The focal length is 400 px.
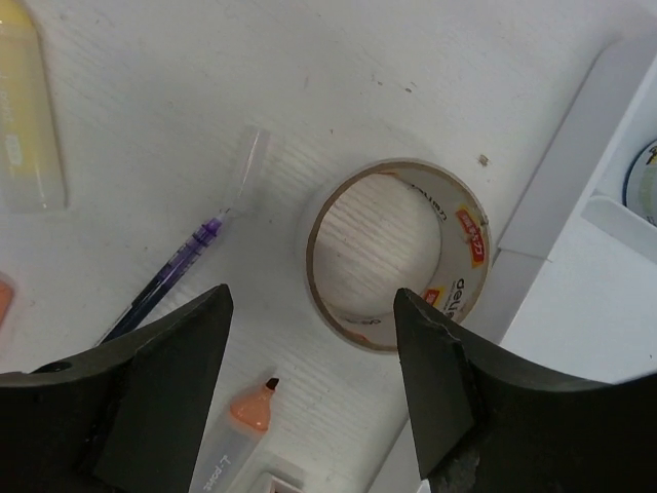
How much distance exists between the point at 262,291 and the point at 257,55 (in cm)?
11.4

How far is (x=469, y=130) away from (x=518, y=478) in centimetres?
18.6

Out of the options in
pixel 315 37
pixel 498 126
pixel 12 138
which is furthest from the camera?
pixel 498 126

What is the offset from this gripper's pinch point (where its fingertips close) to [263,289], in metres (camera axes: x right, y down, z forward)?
(-0.027, 0.002, 0.057)

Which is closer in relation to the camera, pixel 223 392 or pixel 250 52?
pixel 250 52

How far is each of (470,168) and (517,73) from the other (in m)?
0.056

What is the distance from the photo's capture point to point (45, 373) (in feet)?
0.236

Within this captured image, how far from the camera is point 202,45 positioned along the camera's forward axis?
0.186m

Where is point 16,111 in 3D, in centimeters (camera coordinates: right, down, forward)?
(-13.1, -5.9, 16.7)

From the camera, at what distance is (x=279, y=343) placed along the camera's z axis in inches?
8.34

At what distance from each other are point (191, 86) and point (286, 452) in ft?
0.642

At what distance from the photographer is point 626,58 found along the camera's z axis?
19.6 centimetres

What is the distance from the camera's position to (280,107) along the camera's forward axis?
195 mm

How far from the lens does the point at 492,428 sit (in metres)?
0.066

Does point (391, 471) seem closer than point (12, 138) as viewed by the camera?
No

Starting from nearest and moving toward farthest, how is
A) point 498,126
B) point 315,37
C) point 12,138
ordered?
1. point 12,138
2. point 315,37
3. point 498,126

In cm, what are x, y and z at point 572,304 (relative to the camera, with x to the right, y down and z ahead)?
(14.3, 3.0, 23.3)

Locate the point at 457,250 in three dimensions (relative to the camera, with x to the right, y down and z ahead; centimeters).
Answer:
(6.4, -0.1, 20.0)

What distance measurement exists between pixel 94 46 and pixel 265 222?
0.109 m

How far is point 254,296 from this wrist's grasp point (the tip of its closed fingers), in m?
0.065

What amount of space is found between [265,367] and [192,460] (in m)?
0.101

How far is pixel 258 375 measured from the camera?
212 millimetres

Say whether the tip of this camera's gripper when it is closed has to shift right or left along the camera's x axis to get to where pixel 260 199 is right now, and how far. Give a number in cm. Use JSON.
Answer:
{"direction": "left", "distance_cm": 2.8}

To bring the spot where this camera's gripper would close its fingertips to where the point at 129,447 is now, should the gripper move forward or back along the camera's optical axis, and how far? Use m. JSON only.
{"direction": "back", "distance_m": 0.074}

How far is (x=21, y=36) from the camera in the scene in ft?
0.543

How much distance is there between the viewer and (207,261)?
0.656ft

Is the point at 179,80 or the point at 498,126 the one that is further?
the point at 498,126
